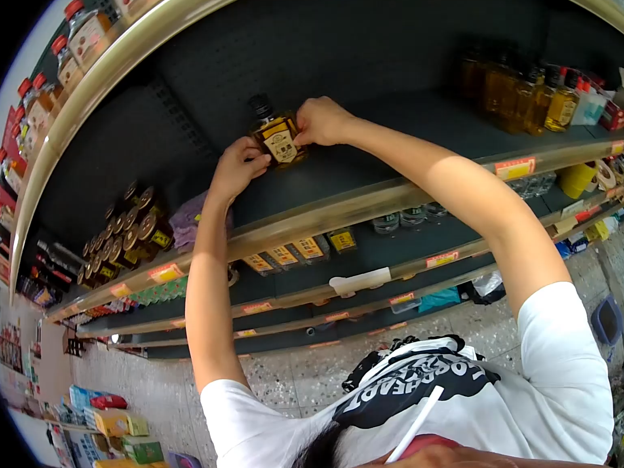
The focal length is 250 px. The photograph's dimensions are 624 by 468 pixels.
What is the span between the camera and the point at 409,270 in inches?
23.25

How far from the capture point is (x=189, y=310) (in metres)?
0.298

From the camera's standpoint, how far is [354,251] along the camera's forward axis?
677 mm

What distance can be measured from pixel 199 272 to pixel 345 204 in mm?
226

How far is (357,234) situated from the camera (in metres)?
0.665

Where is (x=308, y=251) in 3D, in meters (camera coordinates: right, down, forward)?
(-0.008, 0.044, 0.617)

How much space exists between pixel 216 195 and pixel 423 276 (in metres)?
0.768

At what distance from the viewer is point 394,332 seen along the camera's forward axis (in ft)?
4.164

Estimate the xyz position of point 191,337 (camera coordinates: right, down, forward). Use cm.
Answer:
(-16.8, 13.6, 28.6)

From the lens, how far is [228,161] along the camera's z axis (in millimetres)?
343

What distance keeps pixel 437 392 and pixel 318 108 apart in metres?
0.372

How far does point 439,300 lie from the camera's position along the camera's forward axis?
1115 mm

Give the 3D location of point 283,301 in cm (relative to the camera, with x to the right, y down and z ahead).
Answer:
(-7.9, 17.7, 64.3)

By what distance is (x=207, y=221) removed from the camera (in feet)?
1.040

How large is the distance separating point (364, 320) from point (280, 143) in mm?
1006

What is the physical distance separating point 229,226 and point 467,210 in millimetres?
352

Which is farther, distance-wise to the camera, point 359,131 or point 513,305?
point 359,131

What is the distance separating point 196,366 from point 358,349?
1224 millimetres

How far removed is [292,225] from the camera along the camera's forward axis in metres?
0.369
